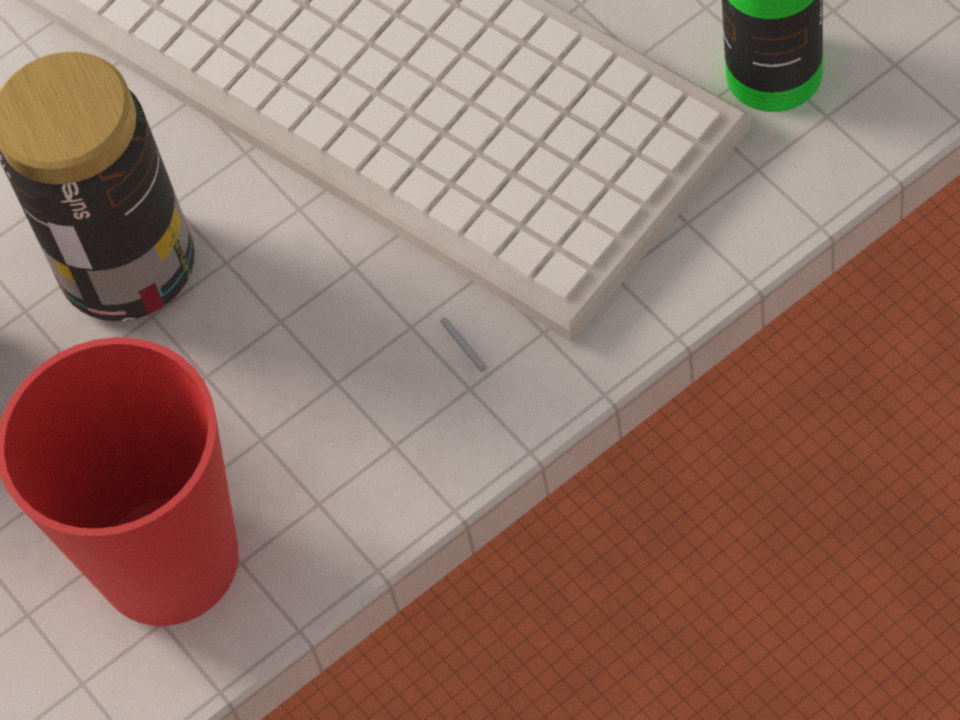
The cup at (120,467) is at a depth of 110.0 cm.
Checking the jar at (94,186) against the surface at (866,400), the one with less depth is the jar at (94,186).
The distance from the camera to the surface at (211,92) is 120.9 cm.
Going straight from the cup at (120,467) to the jar at (94,186) covers 11.4 cm.
The straight-line distance between the surface at (513,135) and the surface at (455,333) is 9.4 cm.
The surface at (455,333) sits 114.9 cm from the camera.
Along the camera's viewing axis, the surface at (325,342) is 115.7 cm out.
From the surface at (211,92) to the surface at (866,400) it is 94.4 cm.
